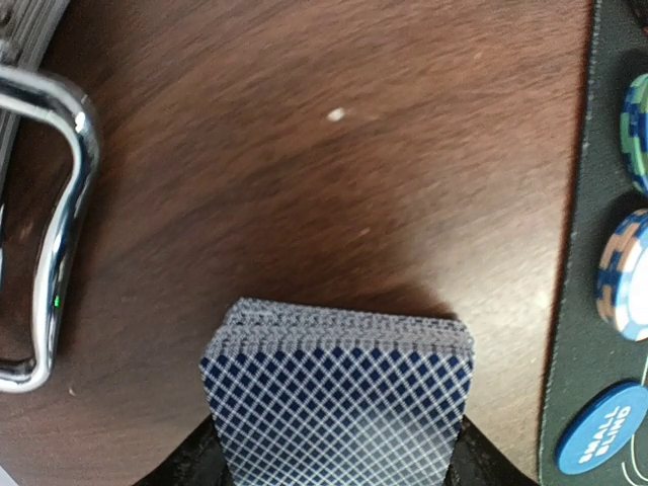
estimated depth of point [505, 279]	0.08 m
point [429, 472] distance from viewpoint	0.07 m
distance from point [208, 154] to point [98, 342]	0.07 m
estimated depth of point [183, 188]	0.08 m
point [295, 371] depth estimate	0.07 m
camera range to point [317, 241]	0.08 m
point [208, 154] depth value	0.07 m
